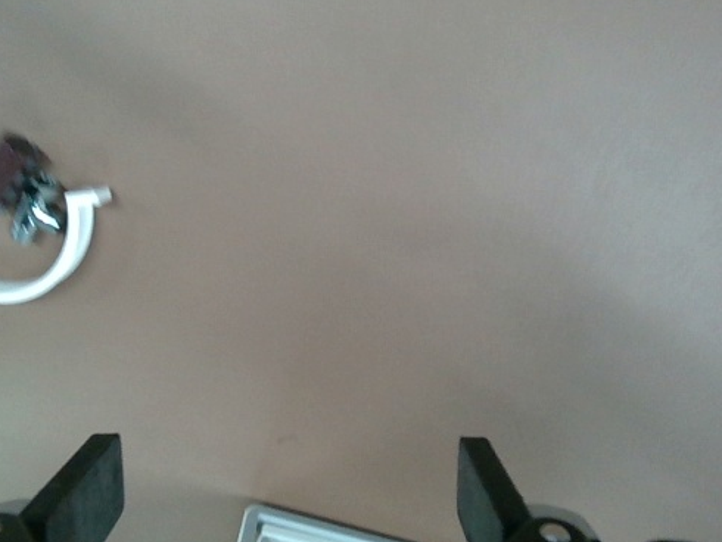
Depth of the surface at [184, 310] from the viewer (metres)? 0.486
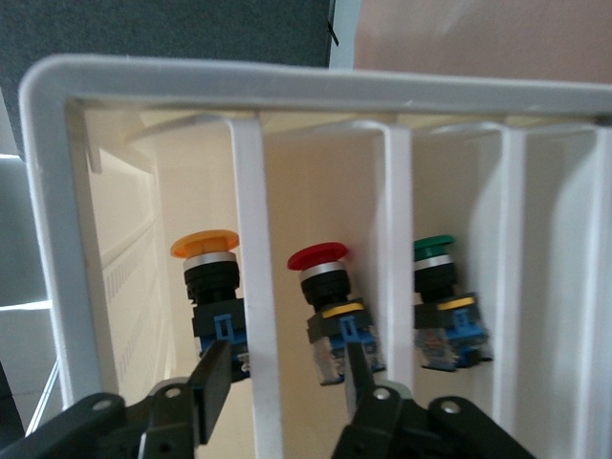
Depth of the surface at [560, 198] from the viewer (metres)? 0.228
